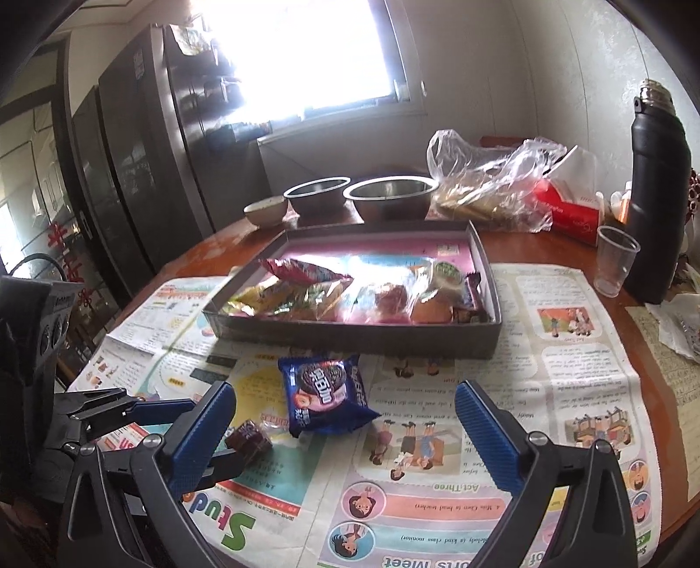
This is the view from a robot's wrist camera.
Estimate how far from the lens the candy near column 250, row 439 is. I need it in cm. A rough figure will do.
16cm
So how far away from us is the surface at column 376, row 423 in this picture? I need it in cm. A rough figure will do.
18cm
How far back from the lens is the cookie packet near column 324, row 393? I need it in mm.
182mm
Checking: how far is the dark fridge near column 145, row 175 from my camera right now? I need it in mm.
813mm
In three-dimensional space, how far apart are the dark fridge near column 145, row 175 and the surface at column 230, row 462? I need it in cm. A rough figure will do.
125cm
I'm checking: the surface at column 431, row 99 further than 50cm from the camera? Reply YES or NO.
YES
